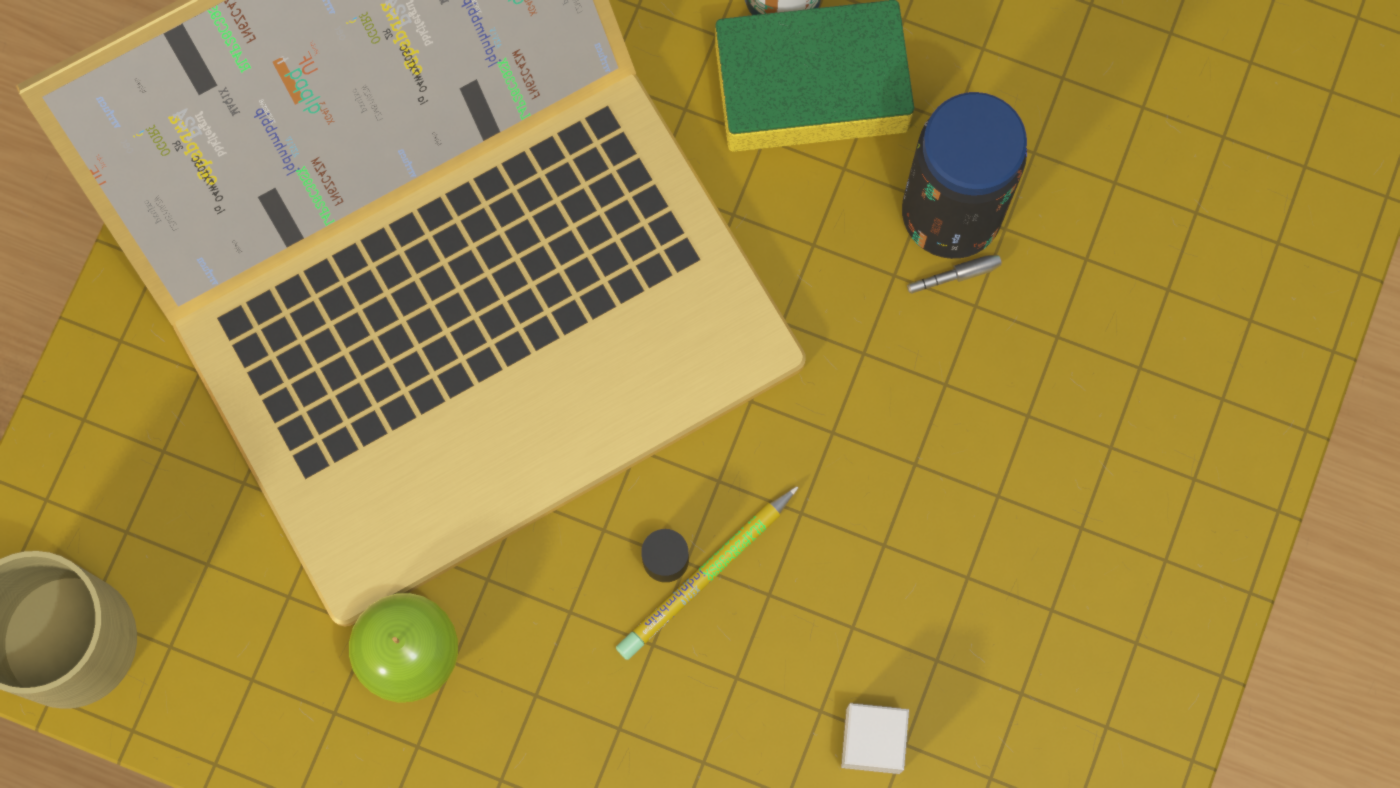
Where along the depth axis is the block at (875,738), counting from the camera? A rough figure will do. approximately 129 centimeters
is the surface at (50,687) closer than 52 centimeters to the camera
Write 1 for yes and 0 for no. 0
What's the range from the camera to the plug at (958,273)? A rough figure will do. approximately 137 centimeters
Along the viewing direction, how far away is the surface at (920,653)? A rough figure will do. approximately 133 centimeters
Give the depth of the jar at (964,175) relative to the camera. A rough figure will do. approximately 126 centimeters
What's the depth of the pen at (703,576) in this frame? A rough figure will do. approximately 133 centimeters
What's the distance from my viewpoint to the surface at (1158,54)? A rough figure will do. approximately 141 centimeters
